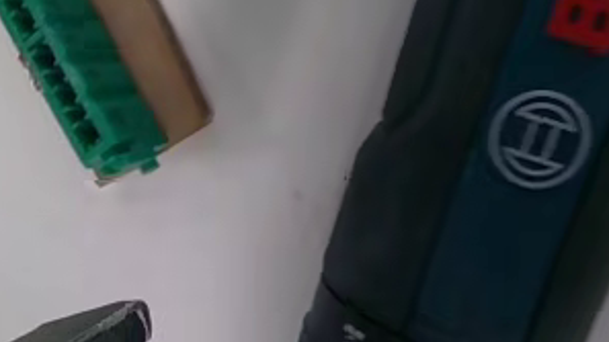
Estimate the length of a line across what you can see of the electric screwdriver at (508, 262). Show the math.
Physical span ≈ 3.8 cm
Edges: (345, 198), (602, 300)
Span in pixels = √((602 - 345)² + (300 - 198)²) = 277 px
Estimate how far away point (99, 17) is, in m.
0.143
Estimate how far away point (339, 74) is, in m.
0.135
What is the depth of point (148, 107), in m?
0.144
